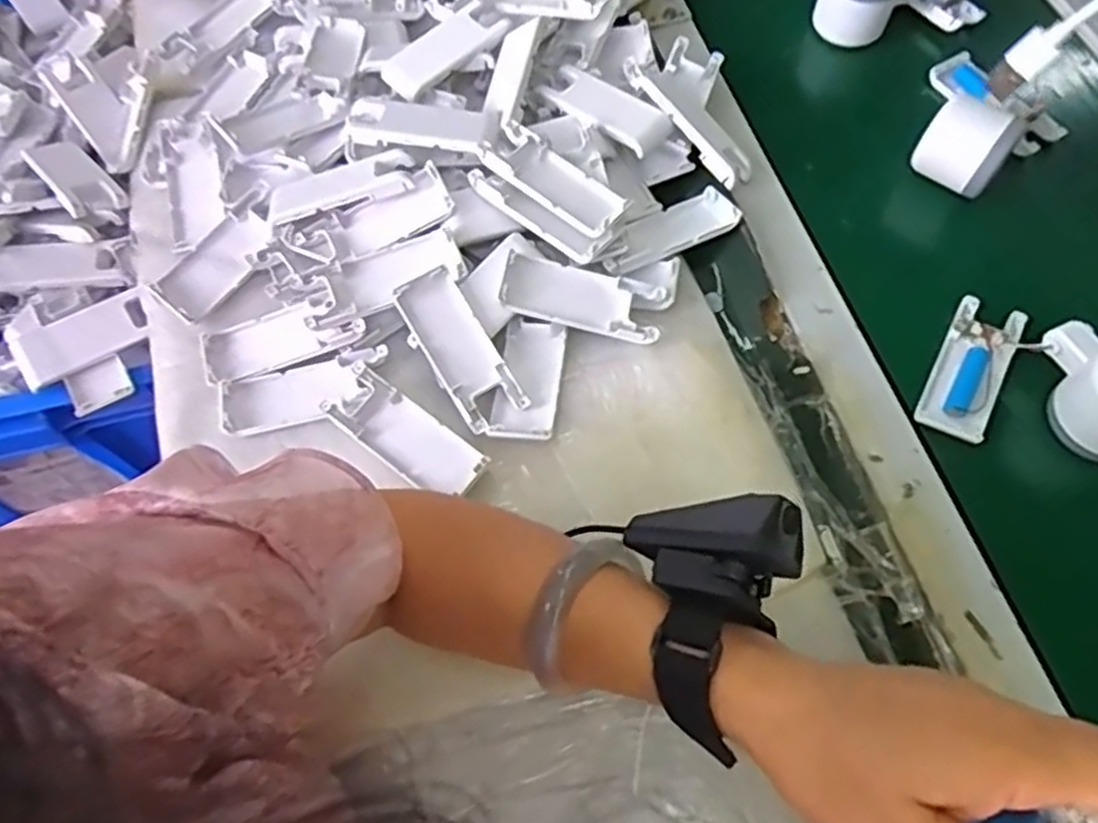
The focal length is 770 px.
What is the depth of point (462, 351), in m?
0.467
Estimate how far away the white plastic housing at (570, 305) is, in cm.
49.3
